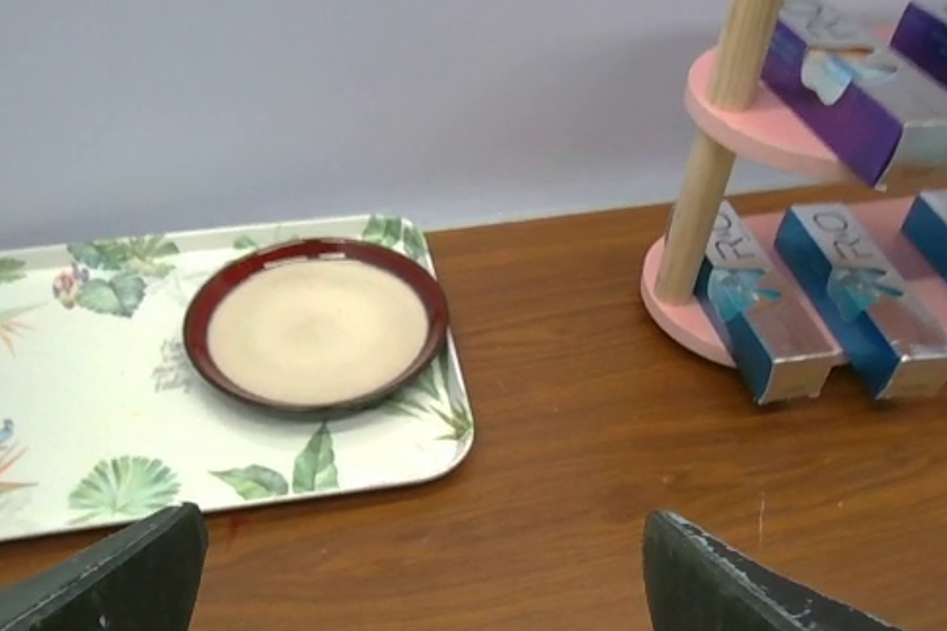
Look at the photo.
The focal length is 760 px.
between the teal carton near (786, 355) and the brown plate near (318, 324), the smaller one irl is the teal carton.
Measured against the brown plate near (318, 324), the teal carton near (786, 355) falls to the right in the image.
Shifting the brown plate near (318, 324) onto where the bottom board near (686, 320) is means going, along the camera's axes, 28.9 cm right, 0.2 cm up and 0.8 cm back.
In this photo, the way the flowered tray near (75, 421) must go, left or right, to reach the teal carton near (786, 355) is right.
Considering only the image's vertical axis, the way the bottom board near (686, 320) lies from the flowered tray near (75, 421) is up.
